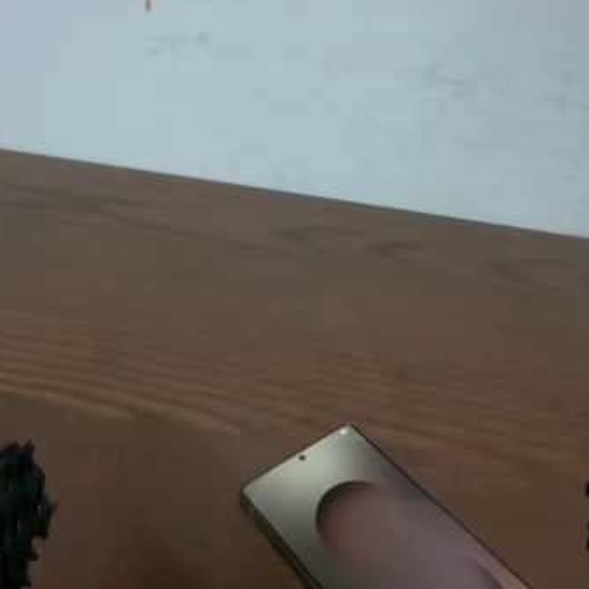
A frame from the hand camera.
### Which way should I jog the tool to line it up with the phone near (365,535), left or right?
Right.

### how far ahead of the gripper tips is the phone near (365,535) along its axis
Around 0.113 m.

